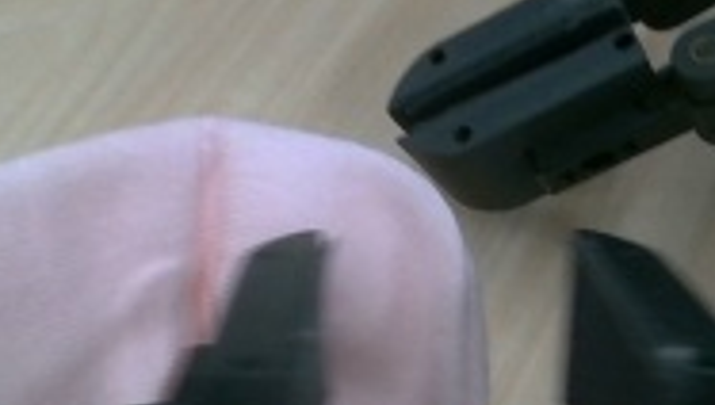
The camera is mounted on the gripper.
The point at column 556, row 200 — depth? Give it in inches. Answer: ~6.4in
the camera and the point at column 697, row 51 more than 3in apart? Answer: yes
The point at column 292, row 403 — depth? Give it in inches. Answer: ~2.8in
